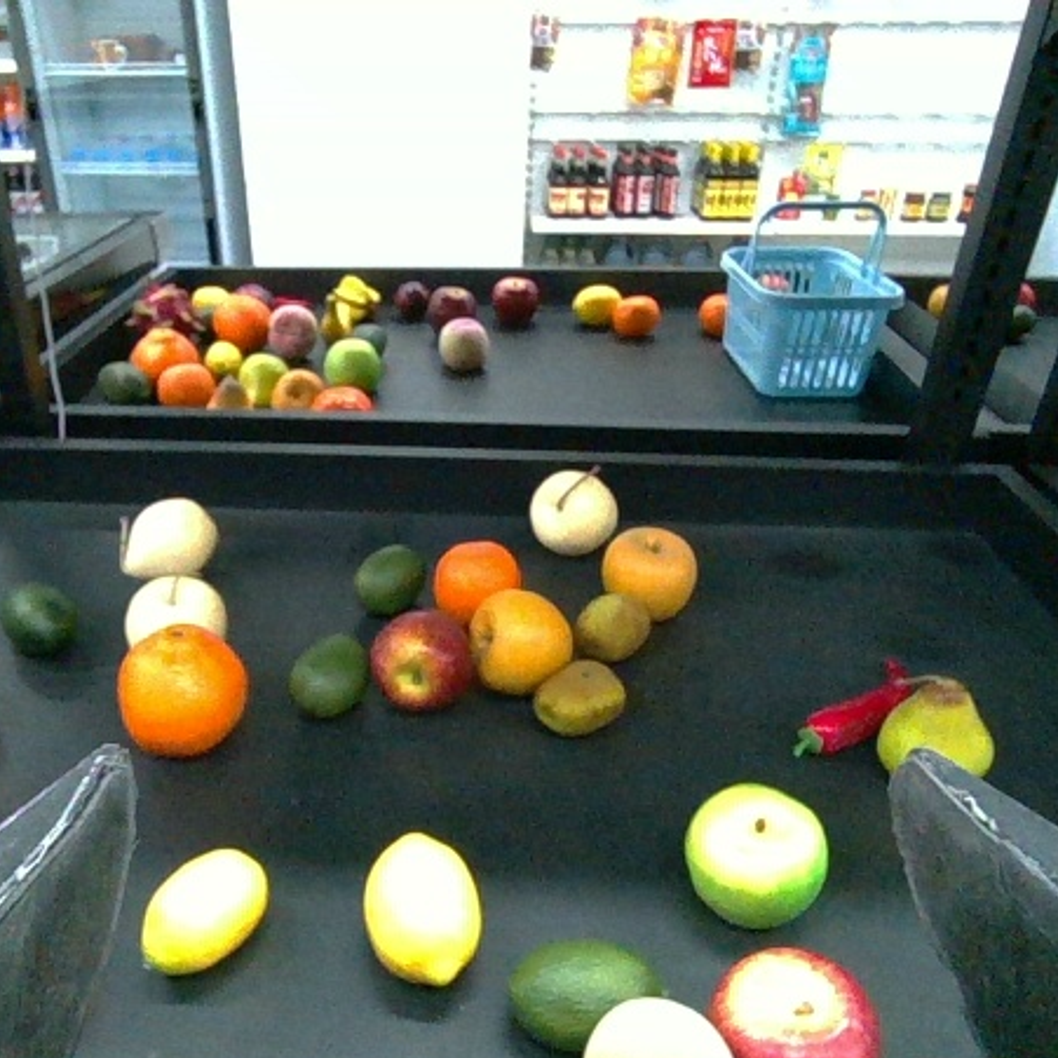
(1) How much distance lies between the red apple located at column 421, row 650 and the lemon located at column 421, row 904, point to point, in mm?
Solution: 234 mm
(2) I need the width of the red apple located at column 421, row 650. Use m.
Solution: 0.080 m
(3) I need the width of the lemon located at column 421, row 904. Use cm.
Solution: 6.7 cm
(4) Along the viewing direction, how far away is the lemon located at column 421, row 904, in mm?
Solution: 535 mm
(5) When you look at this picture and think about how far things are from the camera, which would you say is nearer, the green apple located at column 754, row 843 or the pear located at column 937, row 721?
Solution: the green apple
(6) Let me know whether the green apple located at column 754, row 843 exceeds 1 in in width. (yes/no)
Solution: yes
